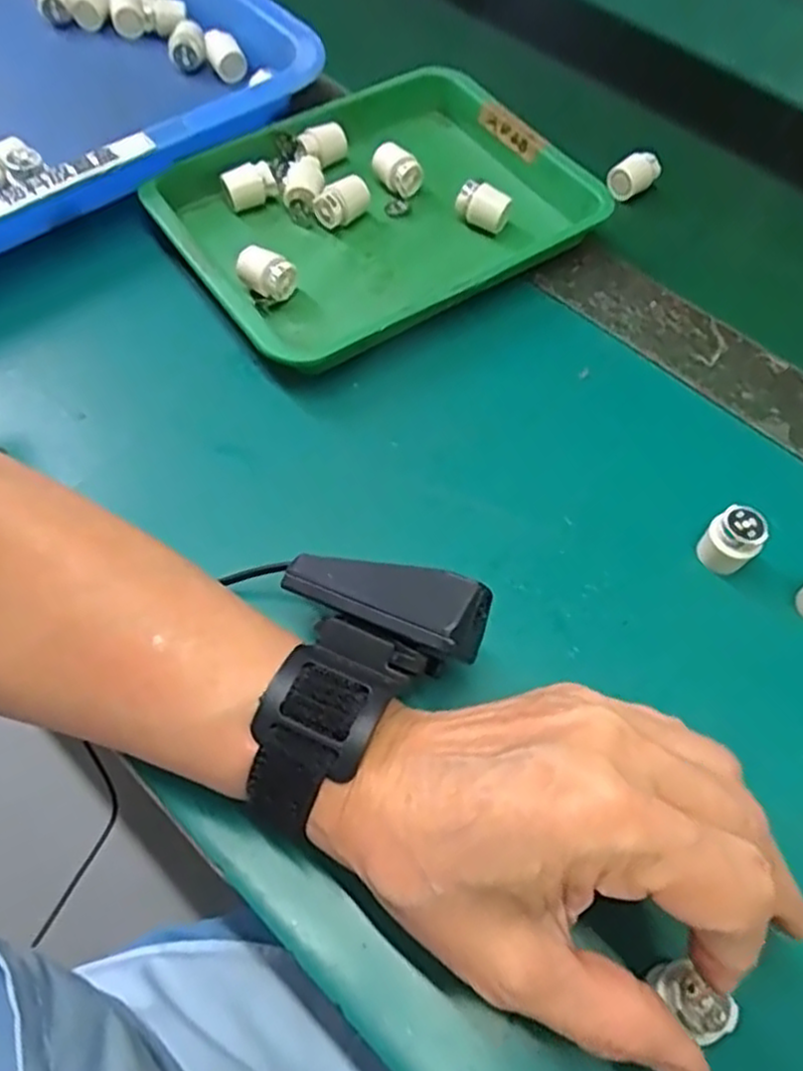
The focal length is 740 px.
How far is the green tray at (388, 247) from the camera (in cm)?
40.4
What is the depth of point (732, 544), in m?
0.301
